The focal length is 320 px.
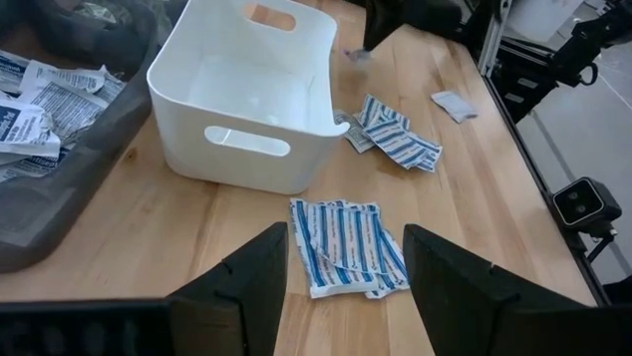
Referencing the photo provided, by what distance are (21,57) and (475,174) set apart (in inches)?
18.42

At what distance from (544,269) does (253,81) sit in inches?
14.23

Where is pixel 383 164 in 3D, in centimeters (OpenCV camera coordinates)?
(7.2, -1.5, 34.4)

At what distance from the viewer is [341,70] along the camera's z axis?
1.448 ft

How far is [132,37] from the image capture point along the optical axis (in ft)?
0.878

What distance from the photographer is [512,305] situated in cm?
5.8

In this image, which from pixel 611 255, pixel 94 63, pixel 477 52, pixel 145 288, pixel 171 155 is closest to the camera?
pixel 145 288

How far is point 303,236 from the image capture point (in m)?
0.255

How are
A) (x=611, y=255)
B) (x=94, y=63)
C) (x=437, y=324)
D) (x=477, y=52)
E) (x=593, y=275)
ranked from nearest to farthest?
(x=437, y=324), (x=94, y=63), (x=593, y=275), (x=477, y=52), (x=611, y=255)

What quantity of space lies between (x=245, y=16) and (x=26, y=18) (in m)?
0.184

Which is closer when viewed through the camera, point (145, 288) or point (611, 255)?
point (145, 288)

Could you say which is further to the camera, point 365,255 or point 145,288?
point 365,255

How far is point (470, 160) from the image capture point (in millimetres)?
400

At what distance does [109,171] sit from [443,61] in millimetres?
544

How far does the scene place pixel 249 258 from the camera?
0.255 ft

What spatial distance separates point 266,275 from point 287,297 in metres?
0.159

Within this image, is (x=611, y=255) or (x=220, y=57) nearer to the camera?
(x=220, y=57)

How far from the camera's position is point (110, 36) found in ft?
0.888

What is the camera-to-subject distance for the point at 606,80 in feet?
11.866

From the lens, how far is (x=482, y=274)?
7.0 centimetres

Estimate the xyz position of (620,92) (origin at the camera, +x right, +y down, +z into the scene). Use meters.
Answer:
(3.332, -0.938, 3.481)

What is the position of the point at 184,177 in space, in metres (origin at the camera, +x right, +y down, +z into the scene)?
(-0.105, -0.001, 0.260)

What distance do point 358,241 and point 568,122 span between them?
10.619ft
